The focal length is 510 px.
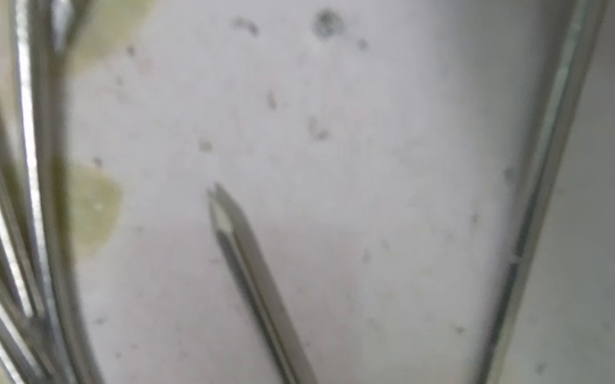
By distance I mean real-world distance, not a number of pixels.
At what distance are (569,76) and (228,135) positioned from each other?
0.039 m

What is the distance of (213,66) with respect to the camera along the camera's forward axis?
0.196 ft

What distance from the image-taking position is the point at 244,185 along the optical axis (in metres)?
0.064

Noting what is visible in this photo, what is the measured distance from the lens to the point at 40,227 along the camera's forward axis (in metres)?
0.062

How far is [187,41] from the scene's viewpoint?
0.059m

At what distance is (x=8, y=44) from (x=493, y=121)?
0.183 feet

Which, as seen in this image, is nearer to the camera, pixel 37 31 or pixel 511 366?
pixel 37 31

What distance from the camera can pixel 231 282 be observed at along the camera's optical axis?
68 mm

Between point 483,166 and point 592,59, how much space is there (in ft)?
0.049

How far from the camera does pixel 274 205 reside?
0.214 feet

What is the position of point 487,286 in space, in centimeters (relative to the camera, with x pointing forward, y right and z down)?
(7.2, 2.4, 1.3)

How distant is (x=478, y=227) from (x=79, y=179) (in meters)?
0.051

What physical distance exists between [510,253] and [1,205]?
0.066 metres

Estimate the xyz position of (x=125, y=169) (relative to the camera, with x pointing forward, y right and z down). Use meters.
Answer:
(0.062, -0.022, -0.002)

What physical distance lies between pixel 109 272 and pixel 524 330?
59mm

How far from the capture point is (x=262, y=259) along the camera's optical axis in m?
0.067

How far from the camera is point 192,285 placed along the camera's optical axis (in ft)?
0.221

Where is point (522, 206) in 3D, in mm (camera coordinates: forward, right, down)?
(69, 27, 2)

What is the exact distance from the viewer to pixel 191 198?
0.209 feet
